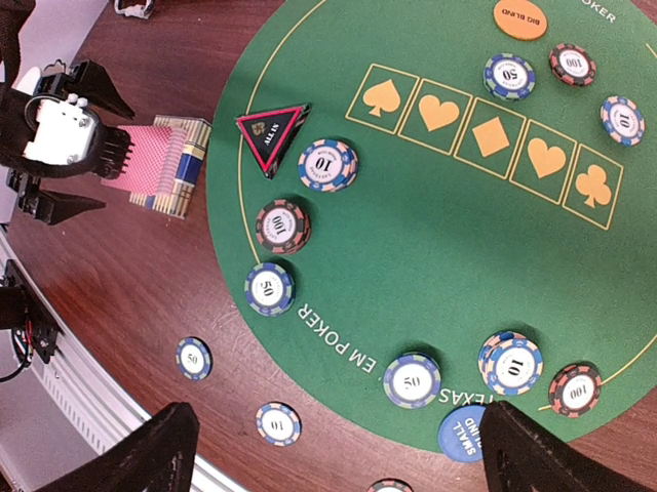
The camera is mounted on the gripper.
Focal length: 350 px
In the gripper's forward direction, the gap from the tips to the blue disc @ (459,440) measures 3 inches.
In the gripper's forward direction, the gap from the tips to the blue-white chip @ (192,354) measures 6 inches.
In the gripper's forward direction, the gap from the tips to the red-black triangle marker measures 9 inches.
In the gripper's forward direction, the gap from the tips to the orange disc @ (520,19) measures 9 inches.
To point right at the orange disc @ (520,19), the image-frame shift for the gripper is up.
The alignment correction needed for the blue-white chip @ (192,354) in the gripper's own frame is 5 inches to the left and 5 inches down.
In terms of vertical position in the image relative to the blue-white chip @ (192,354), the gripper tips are further down.
